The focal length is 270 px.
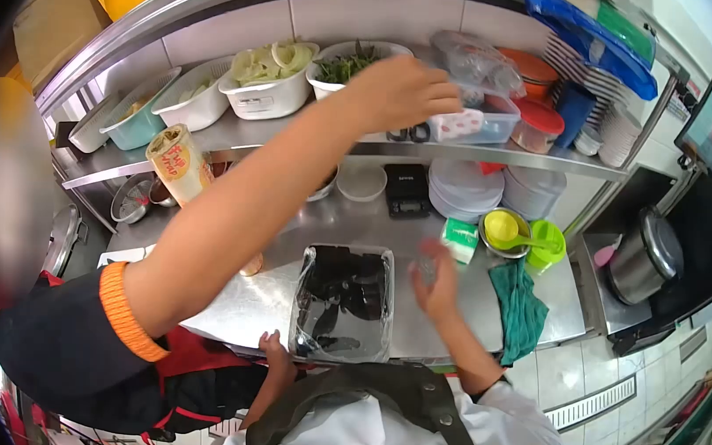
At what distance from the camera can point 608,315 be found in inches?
33.16

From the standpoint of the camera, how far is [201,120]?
18.91 inches

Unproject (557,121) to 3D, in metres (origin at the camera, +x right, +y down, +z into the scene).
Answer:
(0.370, -0.192, 0.377)

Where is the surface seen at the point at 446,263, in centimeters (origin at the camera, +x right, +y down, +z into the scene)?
(13.8, 6.2, 39.7)

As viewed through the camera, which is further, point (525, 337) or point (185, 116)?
point (525, 337)

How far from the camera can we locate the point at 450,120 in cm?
39.5

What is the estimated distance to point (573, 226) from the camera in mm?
662

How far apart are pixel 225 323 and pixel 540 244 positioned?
91.9 centimetres

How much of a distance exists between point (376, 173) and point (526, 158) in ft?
1.562

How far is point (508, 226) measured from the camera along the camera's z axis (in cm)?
69.9

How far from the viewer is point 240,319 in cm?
65.8

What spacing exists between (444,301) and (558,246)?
0.465 meters

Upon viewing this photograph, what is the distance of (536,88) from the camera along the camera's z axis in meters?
0.443

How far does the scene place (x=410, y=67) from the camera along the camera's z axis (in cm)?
25.6

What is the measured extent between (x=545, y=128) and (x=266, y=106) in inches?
20.52

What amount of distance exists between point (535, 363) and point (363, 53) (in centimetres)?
170.3

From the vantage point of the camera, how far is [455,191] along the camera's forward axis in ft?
2.356

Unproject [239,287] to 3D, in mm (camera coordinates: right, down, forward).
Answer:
(-335, 181, 714)

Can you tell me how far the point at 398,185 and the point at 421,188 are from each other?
0.074 metres
